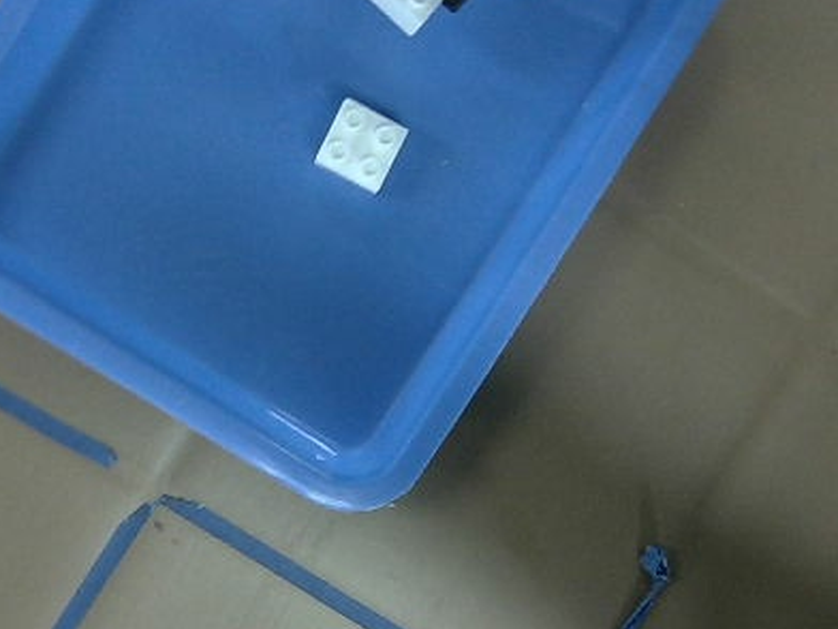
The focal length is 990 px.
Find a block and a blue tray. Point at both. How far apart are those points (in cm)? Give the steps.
Block: at (362, 144), depth ~ 47.1 cm
Blue tray: at (110, 176), depth ~ 46.9 cm
Gap in the image plane ~ 12.1 cm
Depth gap = 47.1 - 46.9 = 0.2 cm
Distance = sqrt(gap in the image plane**2 + depth gap**2) = sqrt(12.1**2 + 0.2**2) = 12.1 cm
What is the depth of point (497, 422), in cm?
49.9
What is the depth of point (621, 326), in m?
0.496
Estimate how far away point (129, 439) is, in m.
0.494
